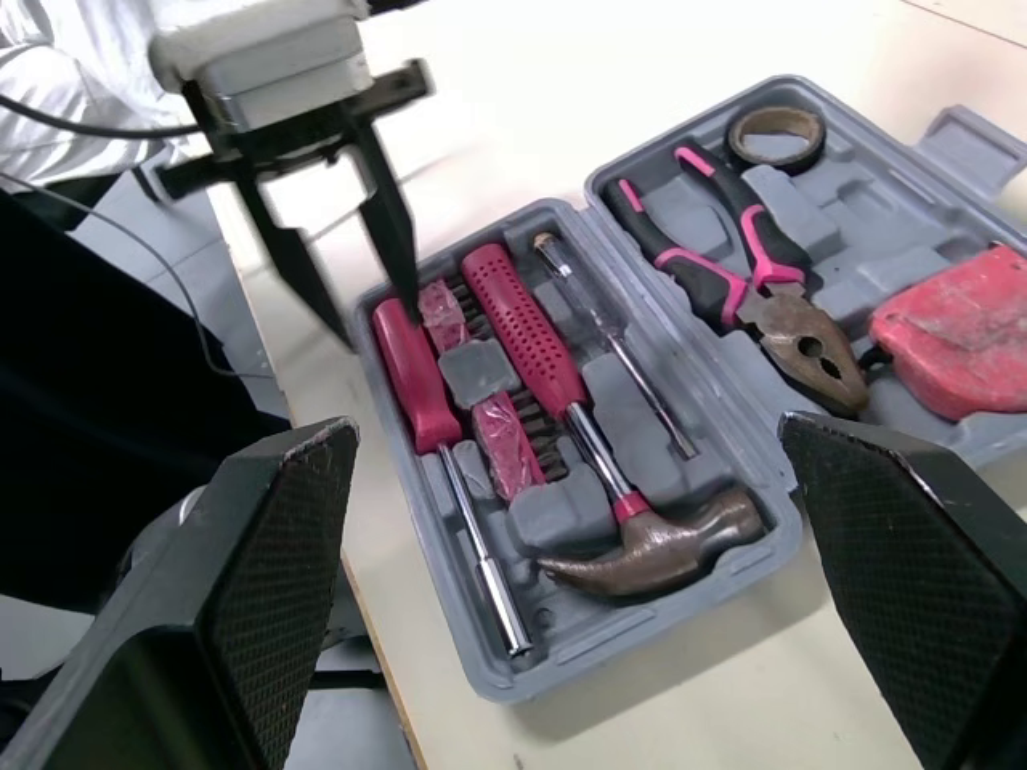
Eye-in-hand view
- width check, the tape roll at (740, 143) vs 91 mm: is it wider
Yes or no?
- No.
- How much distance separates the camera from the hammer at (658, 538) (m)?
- 0.210 m.
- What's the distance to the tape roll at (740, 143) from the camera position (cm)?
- 29.8 cm.
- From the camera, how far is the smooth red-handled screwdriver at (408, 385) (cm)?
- 27.0 cm.
